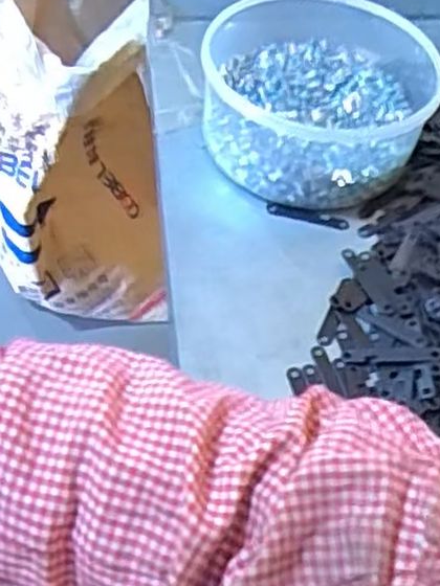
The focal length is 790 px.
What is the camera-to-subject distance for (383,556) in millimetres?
274

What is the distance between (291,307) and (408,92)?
19.3cm

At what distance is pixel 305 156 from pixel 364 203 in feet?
0.181

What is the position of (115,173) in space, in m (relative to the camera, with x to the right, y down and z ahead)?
(-0.181, -0.208, 1.365)

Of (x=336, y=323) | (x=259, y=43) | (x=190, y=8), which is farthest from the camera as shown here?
(x=190, y=8)

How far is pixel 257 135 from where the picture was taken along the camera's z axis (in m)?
0.488

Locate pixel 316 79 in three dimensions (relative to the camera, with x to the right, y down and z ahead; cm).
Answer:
(6.5, -14.5, 54.0)

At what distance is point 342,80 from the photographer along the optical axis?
54.4cm

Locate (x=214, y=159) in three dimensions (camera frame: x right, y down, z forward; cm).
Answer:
(-0.4, -8.8, 51.9)

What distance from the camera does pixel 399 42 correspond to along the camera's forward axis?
1.847 ft

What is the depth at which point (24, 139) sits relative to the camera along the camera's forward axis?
3.612 feet

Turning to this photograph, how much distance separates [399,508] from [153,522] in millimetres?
92

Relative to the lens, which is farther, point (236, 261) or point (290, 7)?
point (290, 7)

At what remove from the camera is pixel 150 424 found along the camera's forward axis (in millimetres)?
317

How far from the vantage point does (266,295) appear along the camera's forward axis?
456 millimetres

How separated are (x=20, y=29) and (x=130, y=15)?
0.599 ft

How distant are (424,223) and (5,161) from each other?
80.3cm

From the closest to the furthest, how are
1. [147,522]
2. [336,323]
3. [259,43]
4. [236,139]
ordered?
[147,522] → [336,323] → [236,139] → [259,43]

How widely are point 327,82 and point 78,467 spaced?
0.340 m

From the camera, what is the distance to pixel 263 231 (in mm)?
489

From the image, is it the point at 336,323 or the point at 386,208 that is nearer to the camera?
the point at 336,323

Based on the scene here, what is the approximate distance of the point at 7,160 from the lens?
115.0cm

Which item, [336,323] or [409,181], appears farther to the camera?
[409,181]
